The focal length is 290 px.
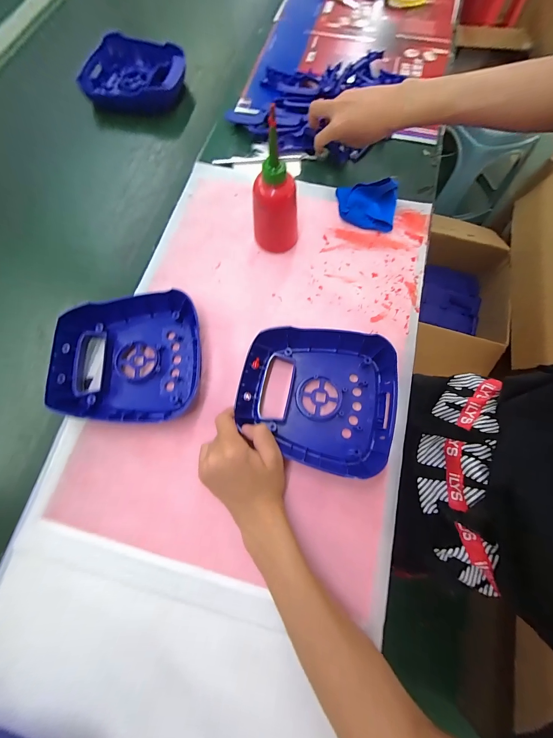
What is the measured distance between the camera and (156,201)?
0.490 m

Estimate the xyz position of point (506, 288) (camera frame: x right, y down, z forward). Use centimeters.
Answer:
(82.1, -28.5, 103.1)

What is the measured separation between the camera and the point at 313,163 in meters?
0.510

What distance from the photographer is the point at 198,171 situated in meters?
0.495

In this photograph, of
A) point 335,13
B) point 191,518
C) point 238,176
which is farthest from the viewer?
point 335,13

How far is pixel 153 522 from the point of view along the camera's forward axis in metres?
0.322

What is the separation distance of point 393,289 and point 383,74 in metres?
0.469

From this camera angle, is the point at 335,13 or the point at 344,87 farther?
the point at 335,13

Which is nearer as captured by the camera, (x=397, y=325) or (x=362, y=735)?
(x=362, y=735)

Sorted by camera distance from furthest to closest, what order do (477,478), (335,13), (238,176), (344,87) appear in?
(335,13) → (344,87) → (238,176) → (477,478)

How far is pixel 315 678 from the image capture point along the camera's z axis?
0.245 meters

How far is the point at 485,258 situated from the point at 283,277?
982mm

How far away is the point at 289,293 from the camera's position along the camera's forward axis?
41.9 cm

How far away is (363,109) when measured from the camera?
1.338 feet

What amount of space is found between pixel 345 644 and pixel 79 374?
0.403 metres

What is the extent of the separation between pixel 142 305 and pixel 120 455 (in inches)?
7.68

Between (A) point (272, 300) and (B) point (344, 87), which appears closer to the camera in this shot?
(A) point (272, 300)

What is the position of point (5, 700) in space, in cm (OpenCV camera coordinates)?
(-26.0, 31.7, 27.7)

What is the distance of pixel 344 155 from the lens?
0.504 m

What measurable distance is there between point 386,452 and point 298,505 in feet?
0.374

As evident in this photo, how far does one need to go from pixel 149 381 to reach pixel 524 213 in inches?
51.13

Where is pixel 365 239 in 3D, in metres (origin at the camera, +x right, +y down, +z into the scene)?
(0.139, -0.203, 0.452)

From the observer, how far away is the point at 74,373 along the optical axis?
36.1 centimetres
